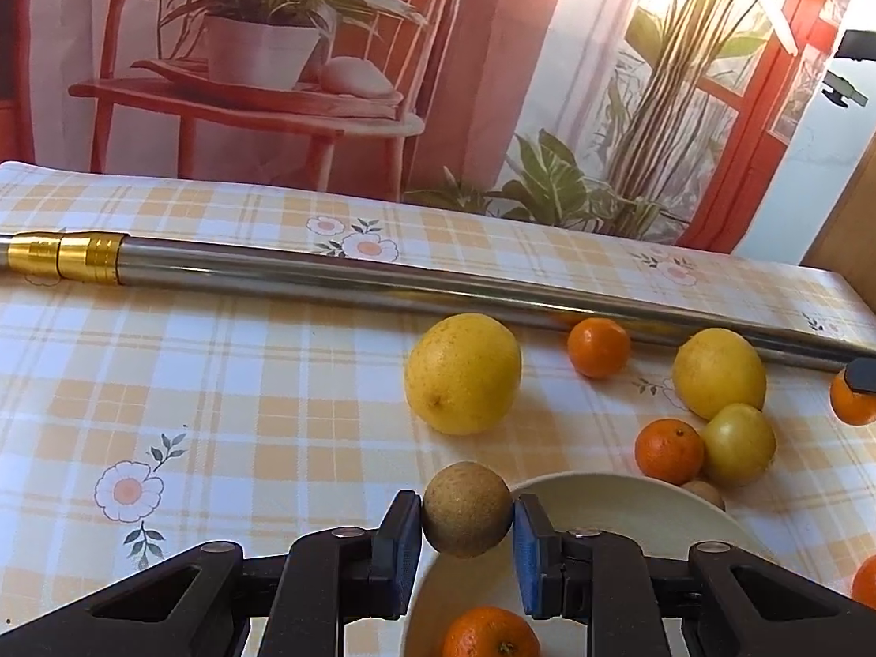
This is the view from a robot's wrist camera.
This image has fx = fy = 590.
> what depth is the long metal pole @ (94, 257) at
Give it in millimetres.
Around 284 mm.
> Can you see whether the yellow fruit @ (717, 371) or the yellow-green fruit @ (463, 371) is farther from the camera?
The yellow fruit.
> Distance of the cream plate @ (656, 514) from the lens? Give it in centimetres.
Around 26.5 cm.
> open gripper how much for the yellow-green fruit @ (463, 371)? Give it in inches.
Around 2.1 in.
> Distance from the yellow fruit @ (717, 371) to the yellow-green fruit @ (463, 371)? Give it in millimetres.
Around 160 mm.
